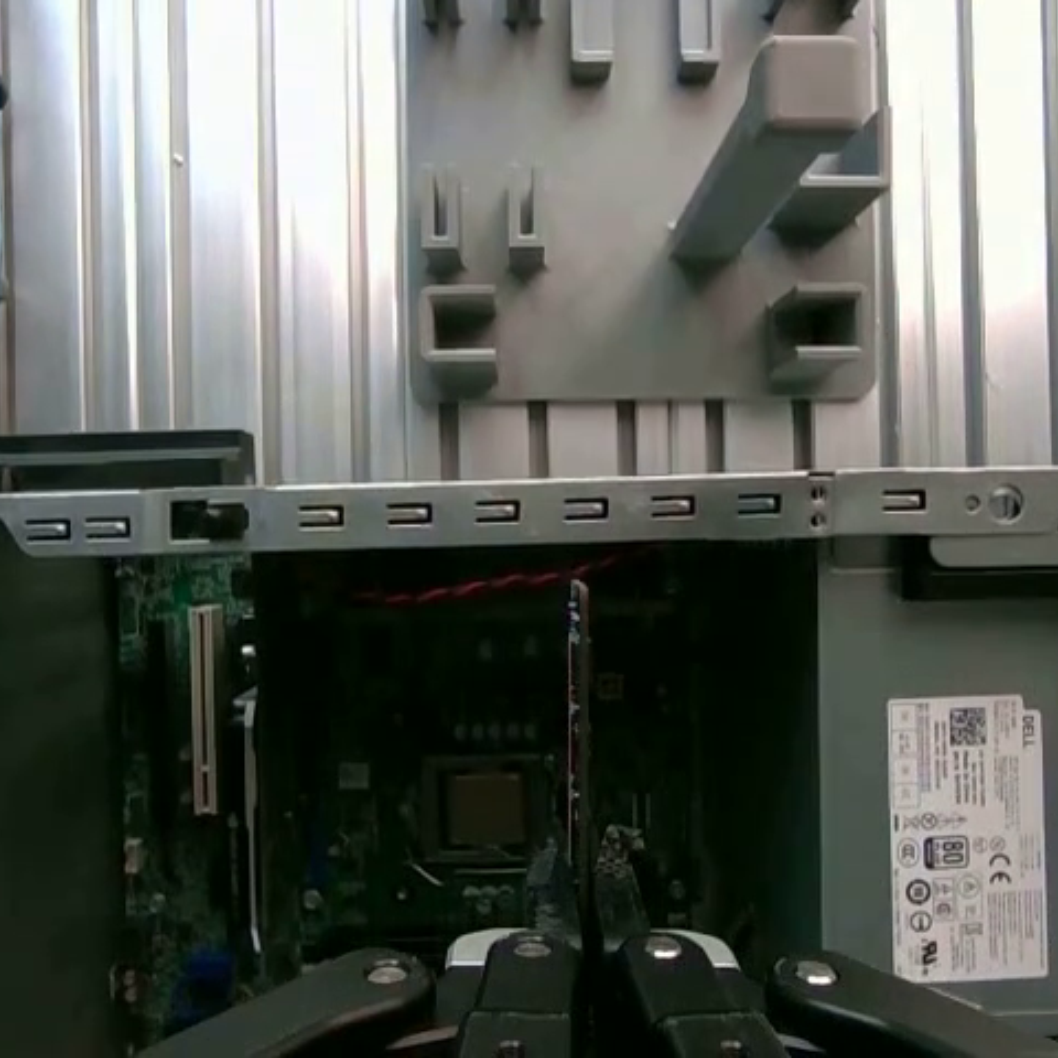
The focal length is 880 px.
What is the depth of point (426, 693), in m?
0.37
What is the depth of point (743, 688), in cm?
32.0
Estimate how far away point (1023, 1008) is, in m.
0.24
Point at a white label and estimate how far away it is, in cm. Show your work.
Position in the image: (964, 754)
Endpoints: (963, 697), (971, 979)
Size in the image = sqrt((971 - 963)**2 + (979 - 697)**2) = 282 px
True size ~ 7.7 cm
Distance = focal length * true size / size in the image = 880 * 7.7 / 282 = 24.0 cm
